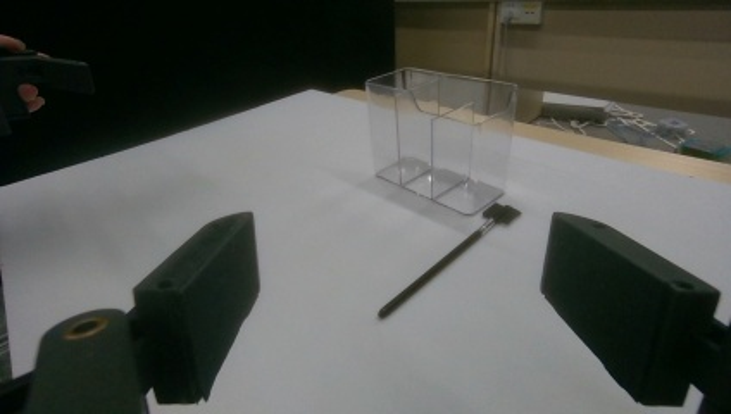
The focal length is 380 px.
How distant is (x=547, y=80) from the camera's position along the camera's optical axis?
1515 mm

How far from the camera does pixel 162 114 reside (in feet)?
2.276

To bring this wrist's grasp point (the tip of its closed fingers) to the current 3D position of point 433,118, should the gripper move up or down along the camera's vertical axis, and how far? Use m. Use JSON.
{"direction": "up", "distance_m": 0.078}

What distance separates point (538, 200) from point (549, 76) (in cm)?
139.9

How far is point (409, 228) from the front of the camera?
0.324 metres

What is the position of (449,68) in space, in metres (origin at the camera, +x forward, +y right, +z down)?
(1.755, 0.396, -0.650)

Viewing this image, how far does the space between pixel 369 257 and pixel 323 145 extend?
8.97 inches

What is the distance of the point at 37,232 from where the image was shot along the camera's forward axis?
364 millimetres

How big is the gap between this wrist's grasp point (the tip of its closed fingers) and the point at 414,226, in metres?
0.215

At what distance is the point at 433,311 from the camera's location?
0.811ft

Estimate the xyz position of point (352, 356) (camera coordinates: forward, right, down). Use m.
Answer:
(0.223, -0.007, 0.089)

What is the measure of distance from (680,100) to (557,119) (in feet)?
2.581

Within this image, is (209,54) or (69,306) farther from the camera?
(209,54)

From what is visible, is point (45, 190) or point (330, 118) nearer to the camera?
point (45, 190)

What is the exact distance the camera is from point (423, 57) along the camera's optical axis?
1.820 meters

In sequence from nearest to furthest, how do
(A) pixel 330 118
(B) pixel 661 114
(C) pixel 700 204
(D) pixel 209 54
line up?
(C) pixel 700 204
(A) pixel 330 118
(D) pixel 209 54
(B) pixel 661 114

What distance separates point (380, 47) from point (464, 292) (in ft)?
3.639

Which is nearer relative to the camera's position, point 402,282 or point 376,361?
point 376,361

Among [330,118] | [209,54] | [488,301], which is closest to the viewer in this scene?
[488,301]

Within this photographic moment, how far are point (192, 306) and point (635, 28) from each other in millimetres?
1621

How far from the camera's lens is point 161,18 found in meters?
0.657

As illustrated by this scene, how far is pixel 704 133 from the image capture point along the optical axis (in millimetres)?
1771

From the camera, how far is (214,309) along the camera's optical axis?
71mm

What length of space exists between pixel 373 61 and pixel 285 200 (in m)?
0.934

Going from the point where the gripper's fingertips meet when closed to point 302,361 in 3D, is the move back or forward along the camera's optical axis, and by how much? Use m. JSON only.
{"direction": "forward", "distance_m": 0.111}

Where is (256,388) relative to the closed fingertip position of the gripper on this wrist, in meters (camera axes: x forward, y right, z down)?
(0.099, -0.070, 0.097)

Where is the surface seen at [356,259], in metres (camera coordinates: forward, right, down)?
(0.295, -0.007, 0.042)
